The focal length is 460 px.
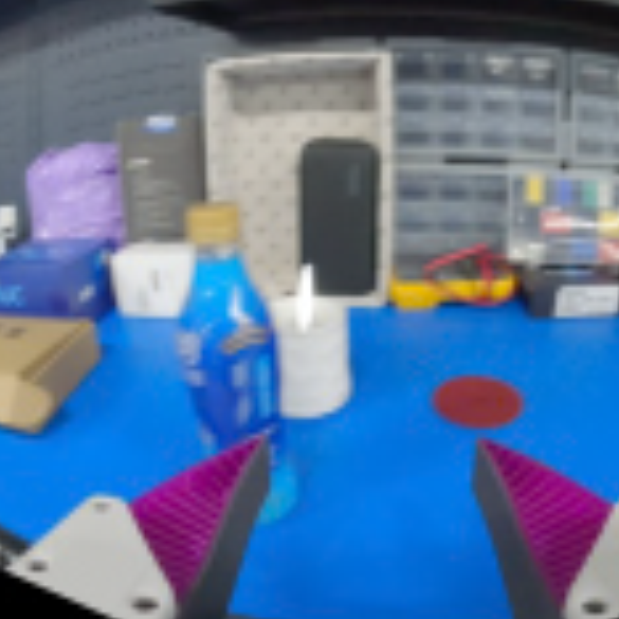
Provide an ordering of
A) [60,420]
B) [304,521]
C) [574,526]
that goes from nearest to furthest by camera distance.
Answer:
[574,526] → [304,521] → [60,420]

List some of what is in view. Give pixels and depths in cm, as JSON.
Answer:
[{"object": "flat red disc", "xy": [478, 404], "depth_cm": 42.6}, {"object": "blue label", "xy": [235, 357], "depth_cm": 25.4}, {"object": "smooth blue tabletop", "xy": [410, 468], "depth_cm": 36.4}, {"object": "white cylindrical cup", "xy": [314, 357], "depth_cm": 39.6}]

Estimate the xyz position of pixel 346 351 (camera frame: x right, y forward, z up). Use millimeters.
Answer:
(33, 424, -39)

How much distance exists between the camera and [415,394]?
0.457 m

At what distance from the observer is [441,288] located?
2.043 ft

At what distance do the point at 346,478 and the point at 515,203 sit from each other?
1.531 feet

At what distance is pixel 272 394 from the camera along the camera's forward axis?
27.9 cm

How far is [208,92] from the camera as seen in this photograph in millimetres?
577

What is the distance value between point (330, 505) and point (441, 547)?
9.1cm

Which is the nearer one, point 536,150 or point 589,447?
point 589,447

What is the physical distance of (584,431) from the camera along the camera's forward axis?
36.9 centimetres

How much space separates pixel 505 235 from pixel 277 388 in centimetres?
52.1

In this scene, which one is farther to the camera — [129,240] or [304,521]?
[129,240]

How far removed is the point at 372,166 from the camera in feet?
1.898

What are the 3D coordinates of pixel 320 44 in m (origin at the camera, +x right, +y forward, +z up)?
(0.006, 0.595, 0.382)

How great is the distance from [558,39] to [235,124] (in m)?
0.575

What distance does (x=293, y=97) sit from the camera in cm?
63.2

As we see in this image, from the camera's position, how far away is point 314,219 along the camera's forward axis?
624 mm
